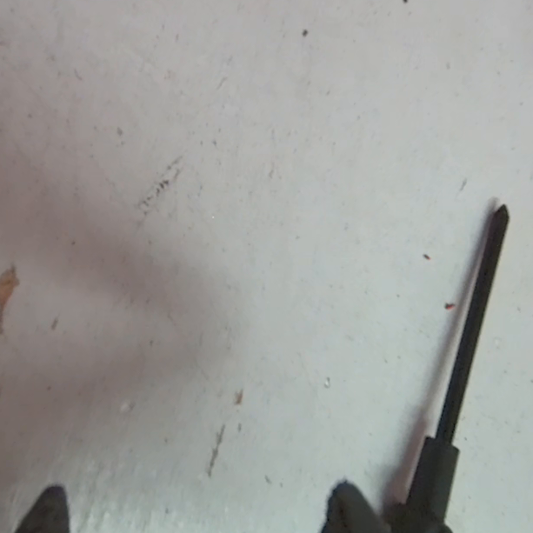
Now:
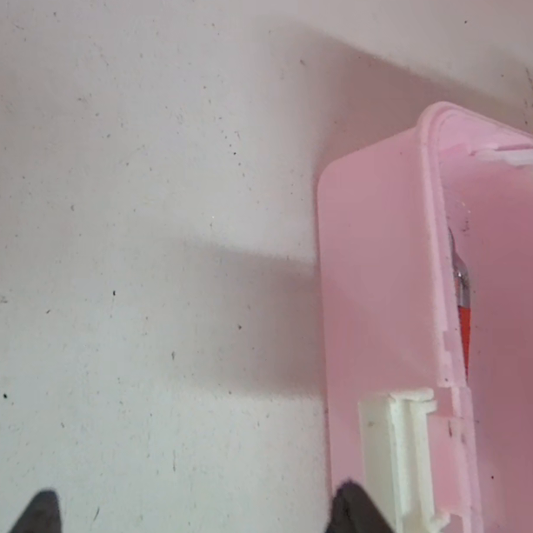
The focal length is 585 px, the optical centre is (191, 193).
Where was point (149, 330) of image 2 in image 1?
[532, 6]
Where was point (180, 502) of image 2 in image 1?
[531, 216]
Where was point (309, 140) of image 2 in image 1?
out of view
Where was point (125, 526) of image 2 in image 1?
[484, 214]
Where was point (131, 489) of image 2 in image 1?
[495, 175]
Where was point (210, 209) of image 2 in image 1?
out of view
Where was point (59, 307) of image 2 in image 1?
out of view
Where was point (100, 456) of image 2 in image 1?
[473, 122]
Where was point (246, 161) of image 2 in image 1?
out of view
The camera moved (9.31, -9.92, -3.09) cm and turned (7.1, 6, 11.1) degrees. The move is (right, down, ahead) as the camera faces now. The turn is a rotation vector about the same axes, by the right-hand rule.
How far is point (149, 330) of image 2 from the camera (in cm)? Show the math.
Same point in image 1: (532, 6)
Lens distortion: small, but non-square pixels can throw off triangulation
Depth by eye ≈ 23.0 cm
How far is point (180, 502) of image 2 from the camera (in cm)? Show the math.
Same point in image 1: (531, 216)
Lens distortion: small, but non-square pixels can throw off triangulation
Depth by eye ≈ 22.3 cm
